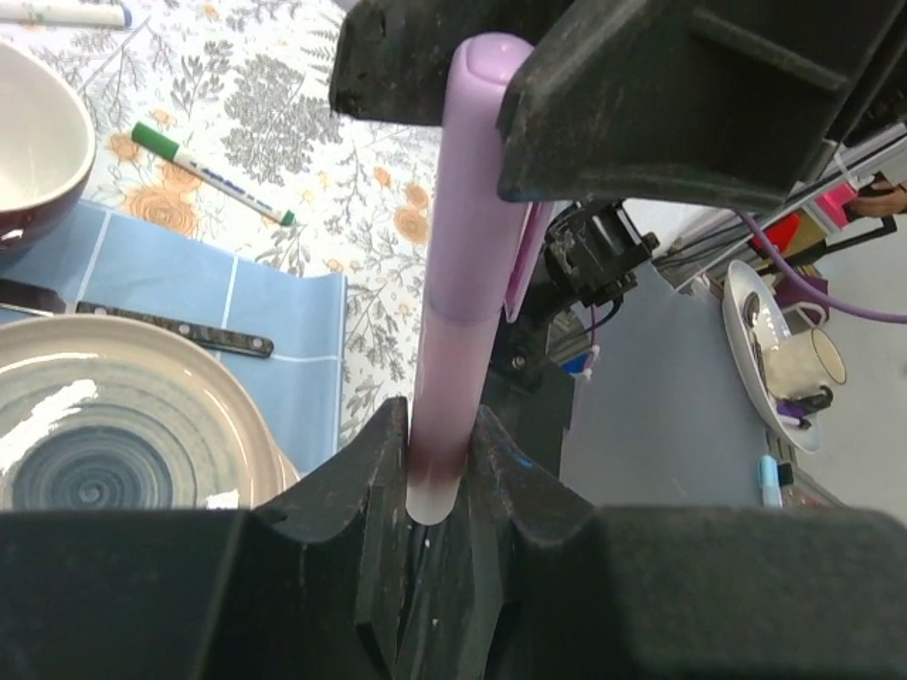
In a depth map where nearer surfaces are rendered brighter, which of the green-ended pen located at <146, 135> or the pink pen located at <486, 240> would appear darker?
the green-ended pen

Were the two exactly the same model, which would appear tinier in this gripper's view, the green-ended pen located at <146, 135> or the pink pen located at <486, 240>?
the green-ended pen

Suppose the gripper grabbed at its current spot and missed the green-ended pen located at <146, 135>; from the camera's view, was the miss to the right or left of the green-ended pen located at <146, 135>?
right

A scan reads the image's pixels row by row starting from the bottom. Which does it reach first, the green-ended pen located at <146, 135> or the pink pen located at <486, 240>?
the pink pen

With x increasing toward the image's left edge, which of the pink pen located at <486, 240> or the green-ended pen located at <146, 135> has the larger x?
the green-ended pen

